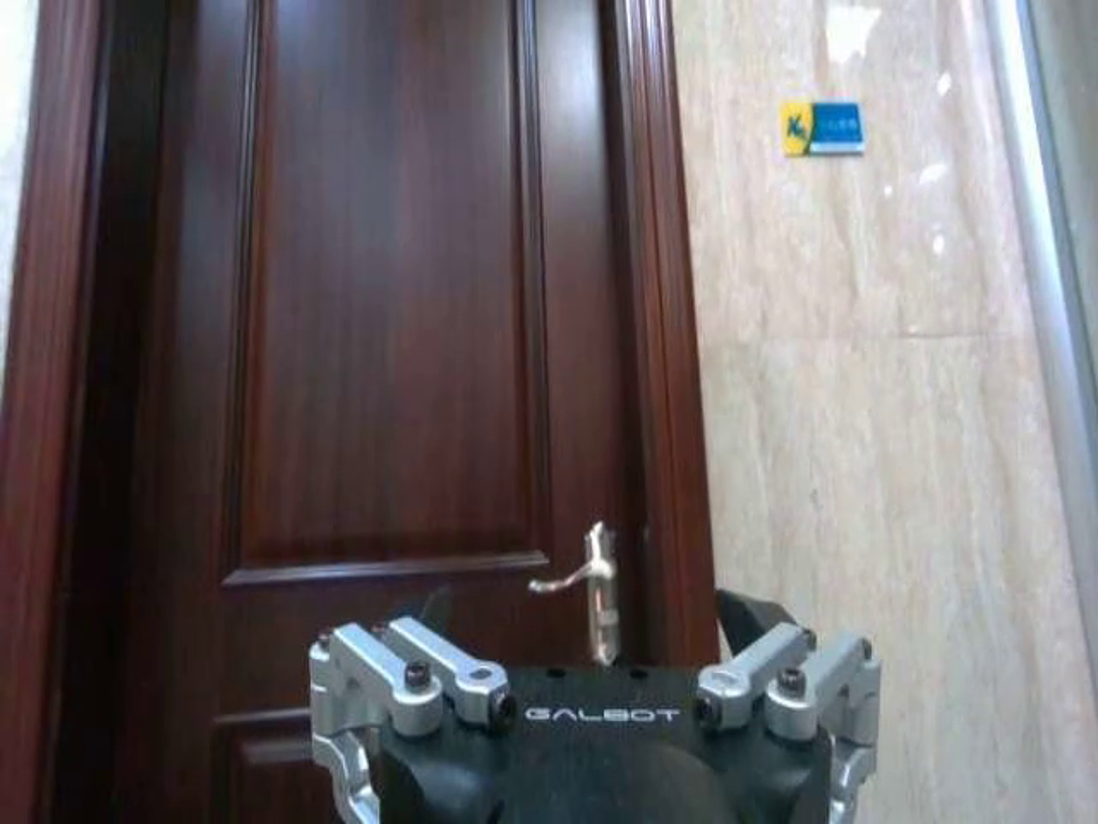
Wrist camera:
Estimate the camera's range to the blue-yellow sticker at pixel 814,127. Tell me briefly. 81.0 centimetres.
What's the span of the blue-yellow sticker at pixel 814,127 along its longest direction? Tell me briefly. 11.9 centimetres, roughly.
